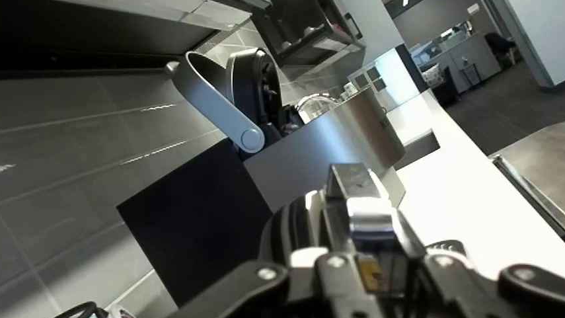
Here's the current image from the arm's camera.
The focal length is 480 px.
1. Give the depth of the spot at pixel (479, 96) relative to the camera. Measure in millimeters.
Depth: 6844 mm.
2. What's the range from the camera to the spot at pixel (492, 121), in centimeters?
Roughly 585.6 cm.
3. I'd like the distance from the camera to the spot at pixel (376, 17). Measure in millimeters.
Somewhere near 4576 mm.
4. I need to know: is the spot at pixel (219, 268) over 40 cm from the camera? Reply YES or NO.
YES
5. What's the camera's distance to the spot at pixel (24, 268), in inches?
25.1 in.
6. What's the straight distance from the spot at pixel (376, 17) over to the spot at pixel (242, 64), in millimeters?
Roughly 4264 mm in a straight line.
